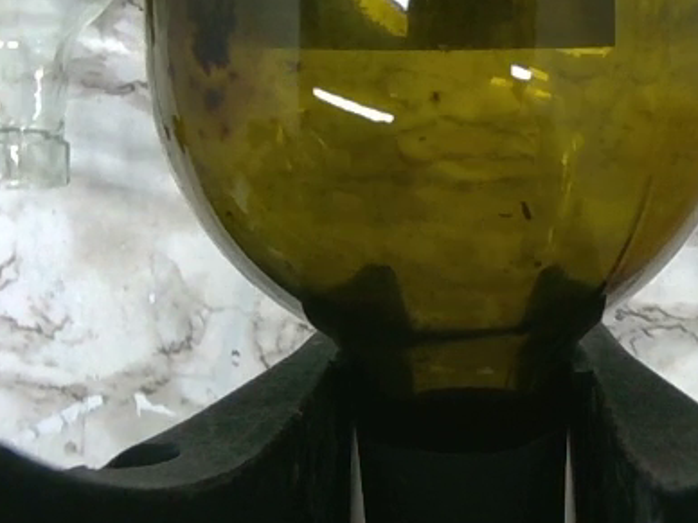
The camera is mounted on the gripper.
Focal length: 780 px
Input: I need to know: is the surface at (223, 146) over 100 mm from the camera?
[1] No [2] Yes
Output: 1
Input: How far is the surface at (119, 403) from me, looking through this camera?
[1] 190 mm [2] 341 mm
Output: 2
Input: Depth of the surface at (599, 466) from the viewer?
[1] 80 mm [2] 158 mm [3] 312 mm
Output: 1
